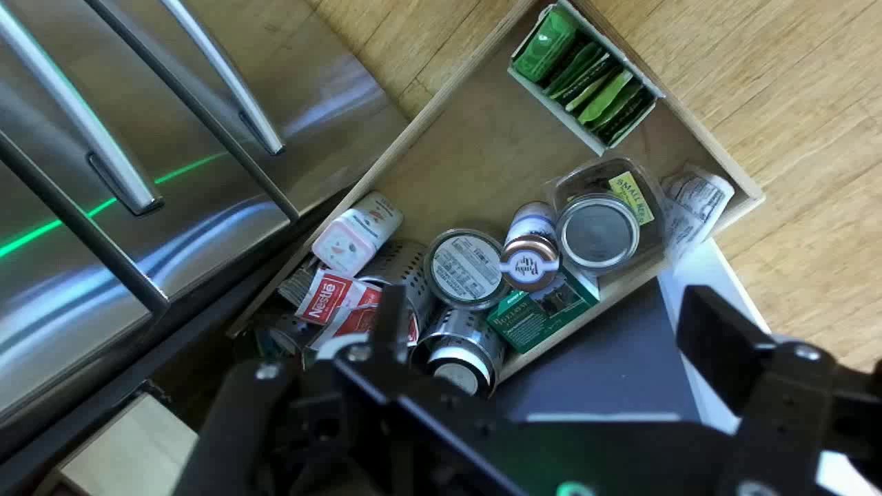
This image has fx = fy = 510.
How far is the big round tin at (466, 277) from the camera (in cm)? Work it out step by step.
Real span ≈ 11.7 cm
Endpoints: (458, 228), (472, 311)
Span in pixels = √((472 - 458)² + (311 - 228)²) = 84 px
Distance from the camera = focal length × real span / span in pixels = 510 × 11.7 / 84 = 71.0 cm
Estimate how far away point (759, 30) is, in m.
0.992
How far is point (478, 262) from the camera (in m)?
0.658
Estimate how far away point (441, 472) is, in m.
0.090
